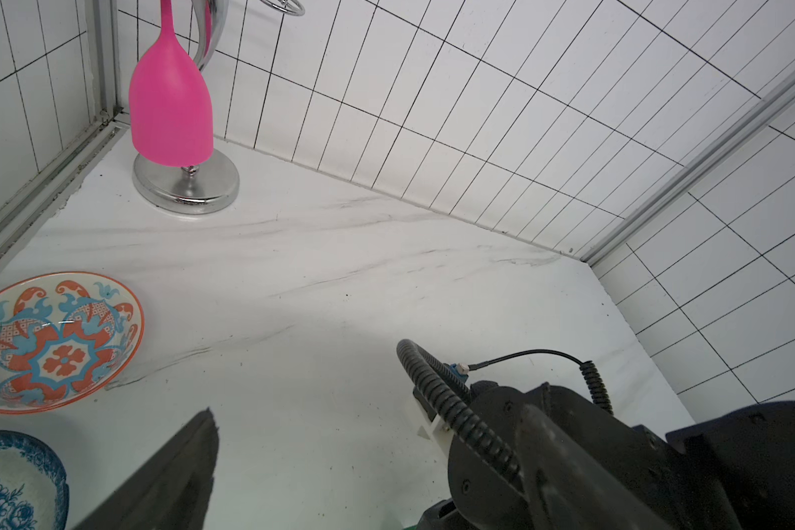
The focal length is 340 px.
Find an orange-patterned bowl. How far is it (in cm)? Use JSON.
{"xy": [49, 337], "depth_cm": 31.0}
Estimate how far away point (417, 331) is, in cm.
50.7
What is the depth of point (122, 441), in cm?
29.0
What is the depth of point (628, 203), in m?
0.804
